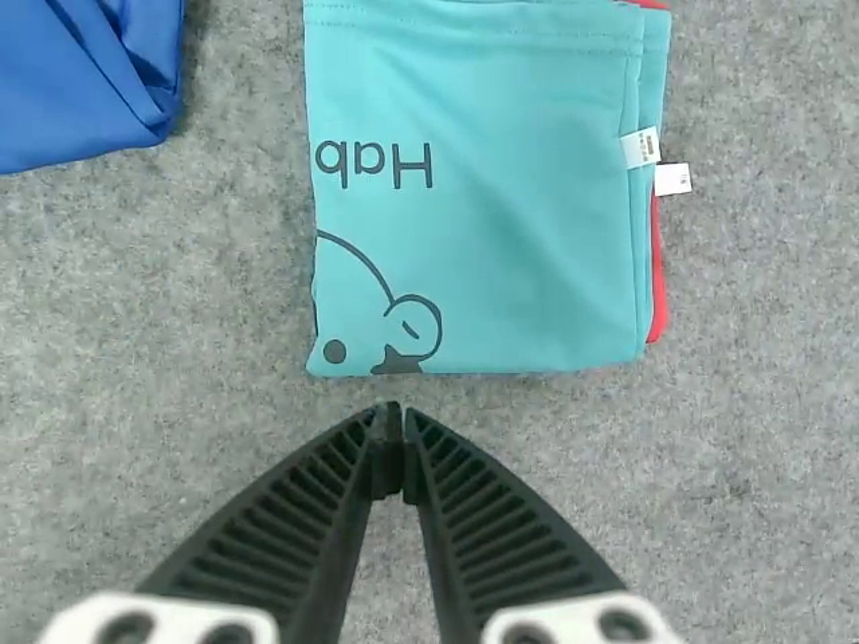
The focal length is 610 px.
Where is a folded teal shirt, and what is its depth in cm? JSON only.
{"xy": [470, 201], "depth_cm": 25.3}
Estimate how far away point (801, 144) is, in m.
0.32
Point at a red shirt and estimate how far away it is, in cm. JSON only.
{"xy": [655, 269], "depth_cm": 27.5}
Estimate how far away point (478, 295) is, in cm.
25.6
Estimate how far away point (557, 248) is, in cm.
25.2
